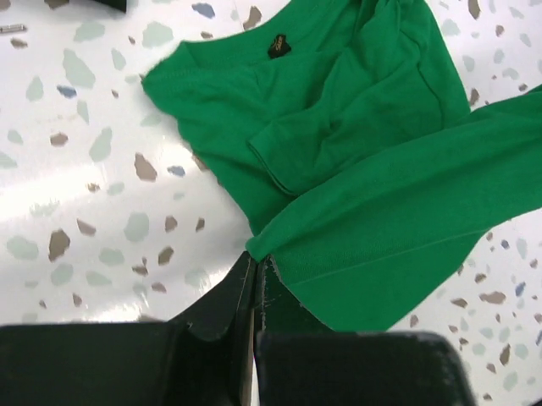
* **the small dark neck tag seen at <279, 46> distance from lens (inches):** 9
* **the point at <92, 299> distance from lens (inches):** 9
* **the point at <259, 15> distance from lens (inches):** 10
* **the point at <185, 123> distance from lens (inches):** 9
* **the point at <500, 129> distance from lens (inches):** 7
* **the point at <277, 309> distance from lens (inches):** 3
